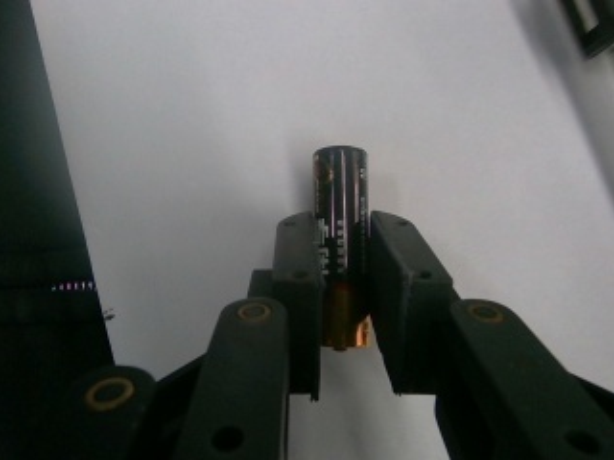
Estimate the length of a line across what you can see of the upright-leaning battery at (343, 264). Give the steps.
Actual span ≈ 4.5 cm
Opposite edges: (339, 146), (347, 347)
Span in pixels = sqrt((347 - 339)^2 + (347 - 146)^2) = 201 px
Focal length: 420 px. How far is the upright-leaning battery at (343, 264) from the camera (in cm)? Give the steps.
Distance from the camera = focal length * actual span / span in pixels = 420 * 4.5 / 201 = 9.4 cm
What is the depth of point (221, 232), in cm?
12.3
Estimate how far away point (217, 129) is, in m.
0.127
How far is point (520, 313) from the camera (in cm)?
11.9
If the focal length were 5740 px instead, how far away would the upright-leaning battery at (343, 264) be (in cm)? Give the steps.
Distance from the camera = focal length * actual span / span in pixels = 5740 * 4.5 / 201 = 128.5 cm
